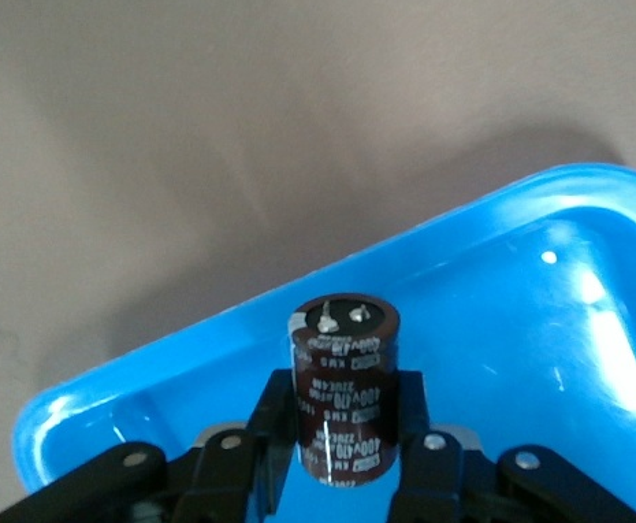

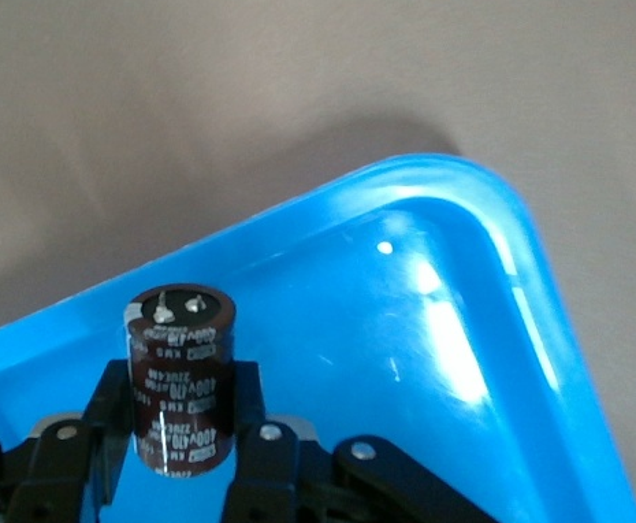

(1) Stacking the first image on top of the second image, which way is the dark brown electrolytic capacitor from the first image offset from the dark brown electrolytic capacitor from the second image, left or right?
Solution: right
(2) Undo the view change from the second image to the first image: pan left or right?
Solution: right
